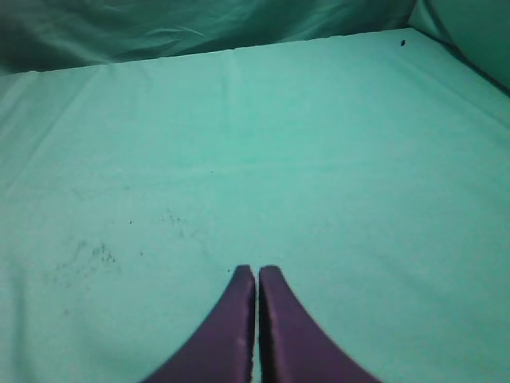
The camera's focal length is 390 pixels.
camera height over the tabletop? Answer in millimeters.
226
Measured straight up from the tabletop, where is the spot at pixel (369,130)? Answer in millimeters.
0
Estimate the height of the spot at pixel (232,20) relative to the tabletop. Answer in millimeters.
32
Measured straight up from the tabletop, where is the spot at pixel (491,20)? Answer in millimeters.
57
